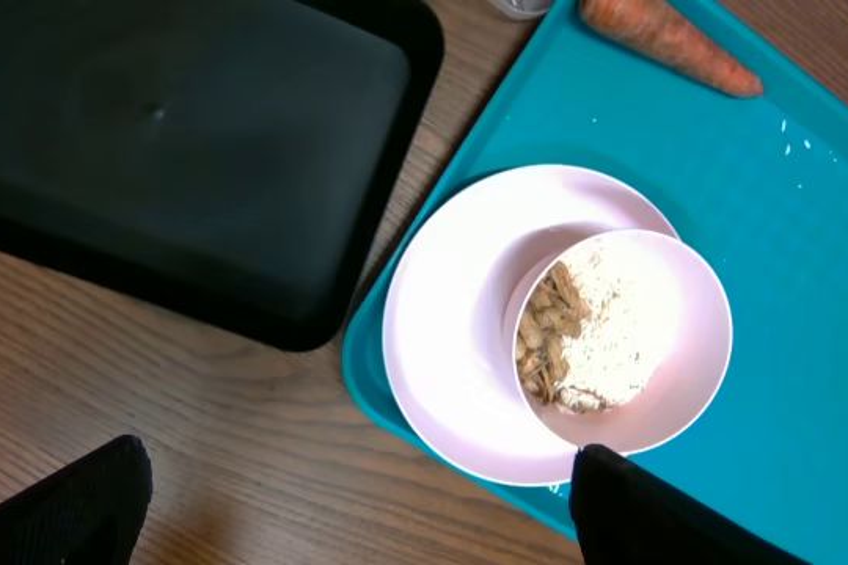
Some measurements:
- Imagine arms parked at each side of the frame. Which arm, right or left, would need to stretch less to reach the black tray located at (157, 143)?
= left
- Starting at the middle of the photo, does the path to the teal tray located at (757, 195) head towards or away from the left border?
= away from
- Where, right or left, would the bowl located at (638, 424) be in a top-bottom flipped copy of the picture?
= right
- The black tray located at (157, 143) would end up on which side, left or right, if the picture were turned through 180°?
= right
